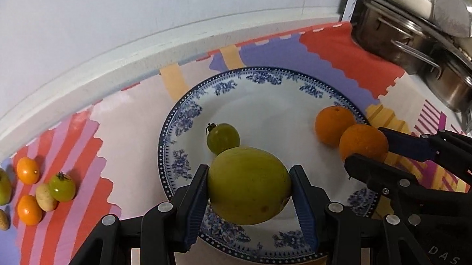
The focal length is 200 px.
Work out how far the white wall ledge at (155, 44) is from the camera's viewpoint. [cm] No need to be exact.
Roughly 21 cm
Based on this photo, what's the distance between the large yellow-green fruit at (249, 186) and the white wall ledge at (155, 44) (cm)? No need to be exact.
Roughly 21 cm
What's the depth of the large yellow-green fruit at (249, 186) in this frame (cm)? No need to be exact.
Roughly 9 cm
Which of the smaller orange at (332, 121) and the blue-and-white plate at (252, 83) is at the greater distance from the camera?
The blue-and-white plate
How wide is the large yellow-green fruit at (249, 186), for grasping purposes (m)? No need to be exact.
Roughly 0.04 m
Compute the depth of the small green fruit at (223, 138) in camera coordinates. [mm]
Roughly 161 mm
